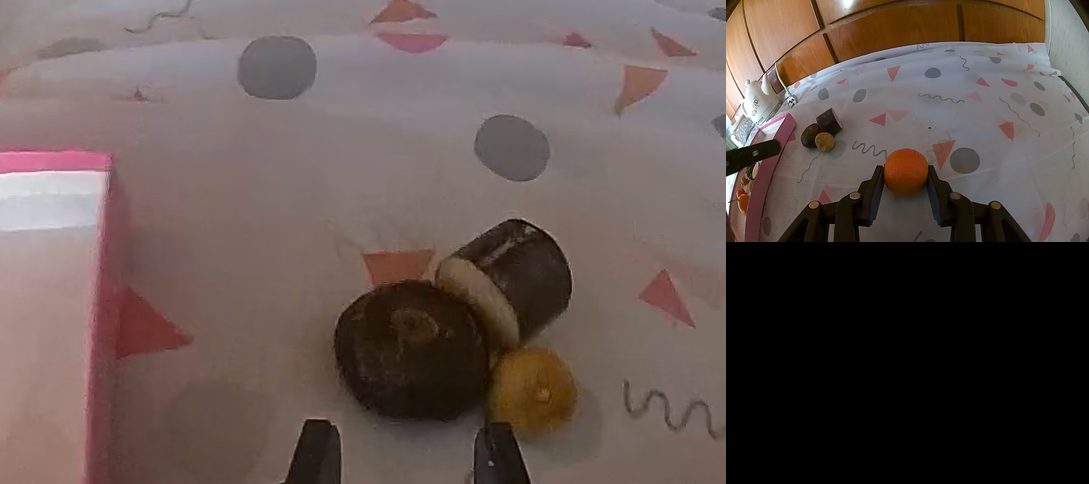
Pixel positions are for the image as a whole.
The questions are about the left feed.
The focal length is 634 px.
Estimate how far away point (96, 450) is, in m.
0.128
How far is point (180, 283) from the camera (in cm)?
18.5
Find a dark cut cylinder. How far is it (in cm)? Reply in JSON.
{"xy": [517, 276], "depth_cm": 17.6}
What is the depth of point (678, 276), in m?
0.230
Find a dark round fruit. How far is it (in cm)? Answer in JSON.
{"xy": [409, 359], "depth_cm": 16.5}
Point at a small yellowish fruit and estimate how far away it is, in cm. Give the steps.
Position in the image: (534, 391)
Edges: (524, 435), (544, 347)
Size in the image = sqrt((544 - 524)^2 + (435 - 347)^2) = 90 px
Actual size ≈ 2.5 cm
Distance from the camera = focal length * actual size / size in the image = 634 * 2.5 / 90 = 17.6 cm
